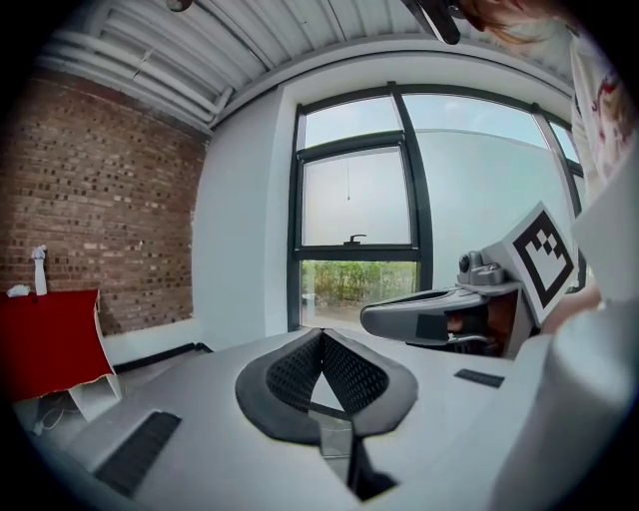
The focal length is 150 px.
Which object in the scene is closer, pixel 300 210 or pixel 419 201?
pixel 419 201

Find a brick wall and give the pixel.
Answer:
(109, 220)

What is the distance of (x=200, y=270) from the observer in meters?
1.167

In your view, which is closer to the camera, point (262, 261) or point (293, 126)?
point (262, 261)

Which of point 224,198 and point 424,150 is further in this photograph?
point 224,198

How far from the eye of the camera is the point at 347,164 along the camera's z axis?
37.62 inches

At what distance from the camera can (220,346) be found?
3.513ft

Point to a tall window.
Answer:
[358,199]

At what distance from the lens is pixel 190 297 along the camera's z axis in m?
1.210

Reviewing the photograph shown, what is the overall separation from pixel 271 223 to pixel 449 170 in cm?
120.7

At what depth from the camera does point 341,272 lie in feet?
3.383

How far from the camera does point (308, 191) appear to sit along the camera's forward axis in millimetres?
1074

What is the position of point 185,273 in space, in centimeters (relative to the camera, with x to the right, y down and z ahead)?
(-134.7, 17.9, 118.2)

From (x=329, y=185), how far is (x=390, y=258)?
645mm

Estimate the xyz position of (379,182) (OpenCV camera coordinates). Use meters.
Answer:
(0.365, -0.471, 0.878)

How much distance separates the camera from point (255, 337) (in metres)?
0.903

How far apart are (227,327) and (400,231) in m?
1.428

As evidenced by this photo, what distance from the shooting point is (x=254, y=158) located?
0.920 meters

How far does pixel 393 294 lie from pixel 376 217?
0.504 m
